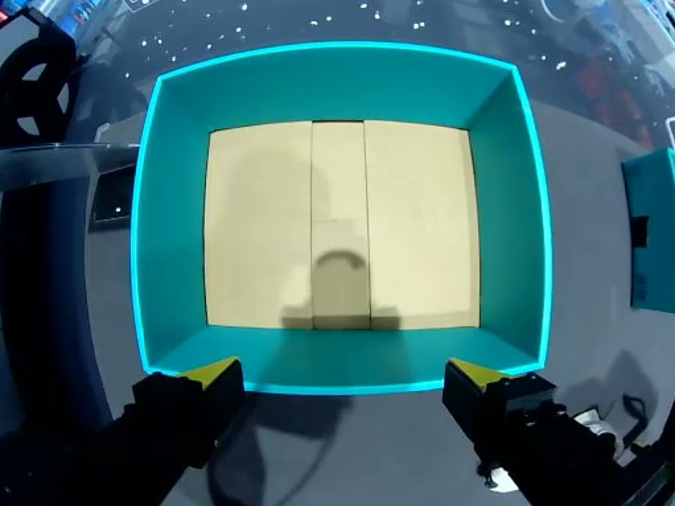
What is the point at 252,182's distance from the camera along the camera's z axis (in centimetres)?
33.5

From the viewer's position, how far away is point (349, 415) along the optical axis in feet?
1.086

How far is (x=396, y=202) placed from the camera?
1.080 ft

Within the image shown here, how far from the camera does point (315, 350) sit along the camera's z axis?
26.3cm

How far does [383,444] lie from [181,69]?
52.7 cm

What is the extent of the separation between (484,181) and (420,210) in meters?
0.089

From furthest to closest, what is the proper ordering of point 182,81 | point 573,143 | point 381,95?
1. point 573,143
2. point 381,95
3. point 182,81

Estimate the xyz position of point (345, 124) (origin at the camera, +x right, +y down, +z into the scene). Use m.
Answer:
(0.008, -0.164, 0.332)

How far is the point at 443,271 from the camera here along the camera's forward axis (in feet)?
1.068

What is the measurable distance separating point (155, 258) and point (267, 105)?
0.210m

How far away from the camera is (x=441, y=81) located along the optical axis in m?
0.236

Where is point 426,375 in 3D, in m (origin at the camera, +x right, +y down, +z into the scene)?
(0.070, 0.099, 0.202)

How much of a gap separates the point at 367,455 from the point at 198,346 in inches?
11.03

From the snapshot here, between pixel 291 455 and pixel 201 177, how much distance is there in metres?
0.411

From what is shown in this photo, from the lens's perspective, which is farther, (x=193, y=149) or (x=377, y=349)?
(x=193, y=149)

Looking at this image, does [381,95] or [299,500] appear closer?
[381,95]

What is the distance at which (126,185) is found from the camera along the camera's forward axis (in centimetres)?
34.8

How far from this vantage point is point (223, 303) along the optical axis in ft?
1.099

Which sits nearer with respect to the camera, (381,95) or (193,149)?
(381,95)

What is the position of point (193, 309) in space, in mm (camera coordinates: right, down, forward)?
(-176, 67, 304)

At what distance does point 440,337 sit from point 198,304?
0.294m

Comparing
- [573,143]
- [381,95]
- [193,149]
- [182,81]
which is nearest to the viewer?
[182,81]

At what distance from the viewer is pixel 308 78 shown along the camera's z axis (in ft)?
0.807
